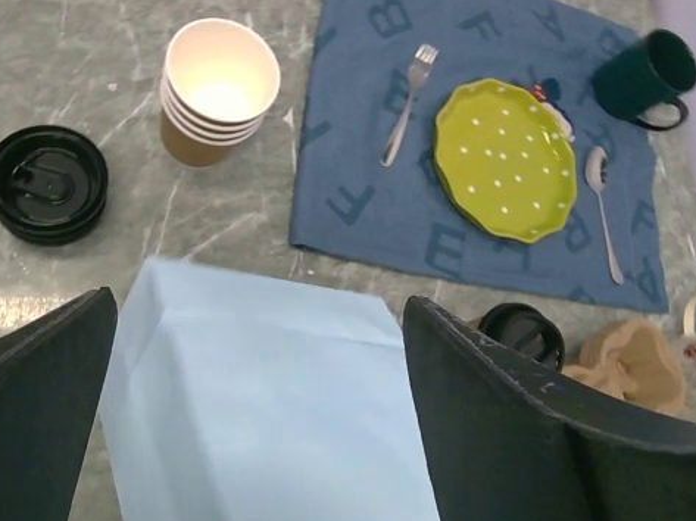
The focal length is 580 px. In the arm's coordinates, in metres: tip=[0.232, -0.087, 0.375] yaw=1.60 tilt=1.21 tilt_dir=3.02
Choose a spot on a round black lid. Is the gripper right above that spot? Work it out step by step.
Round black lid: at (44, 172)
Spot straight below the gripper: (117, 377)
Error right in the image ≈ -0.075 m
Error up in the image ≈ 0.154 m
Image right, in the arm's axes = (cos(yaw), sin(yaw)) = (cos(1.60), sin(1.60)) = (-0.029, 1.000)
Image up, in the arm's axes = (-sin(yaw), cos(yaw)) = (-1.000, -0.029)
Move = error right × image right + error up × image up = -0.075 × (-0.029, 1.000) + 0.154 × (-1.000, -0.029) = (-0.152, -0.079) m
New position = tip + move = (0.232, -0.087) + (-0.152, -0.079) = (0.080, -0.166) m
Distance to move = √((-0.152)² + (-0.079)²) = 0.171 m
Lined up (within 0.02 m)? 0.171 ≥ 0.02, so no
